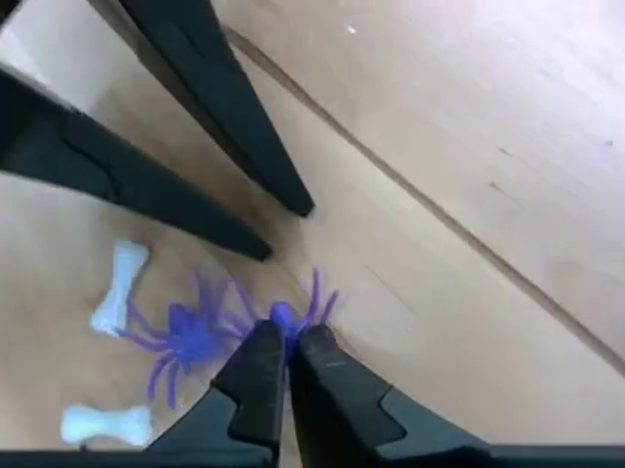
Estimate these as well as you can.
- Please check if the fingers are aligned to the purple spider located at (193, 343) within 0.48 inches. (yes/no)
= No
